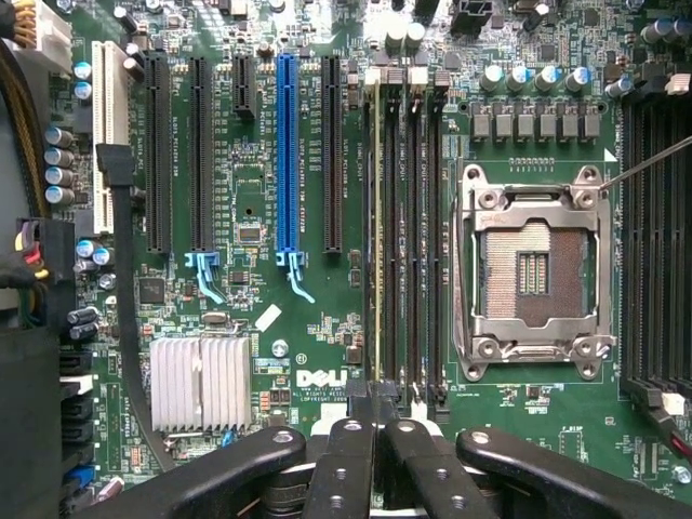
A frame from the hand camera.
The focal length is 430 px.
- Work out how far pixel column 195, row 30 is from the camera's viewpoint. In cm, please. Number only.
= 20.2
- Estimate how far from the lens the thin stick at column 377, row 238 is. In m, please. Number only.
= 0.198
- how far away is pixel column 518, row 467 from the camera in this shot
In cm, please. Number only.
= 9.1
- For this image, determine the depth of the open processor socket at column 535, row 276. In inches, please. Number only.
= 8.0
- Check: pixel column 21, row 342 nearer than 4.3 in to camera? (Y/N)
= N
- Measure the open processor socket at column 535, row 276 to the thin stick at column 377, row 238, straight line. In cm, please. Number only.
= 7.8
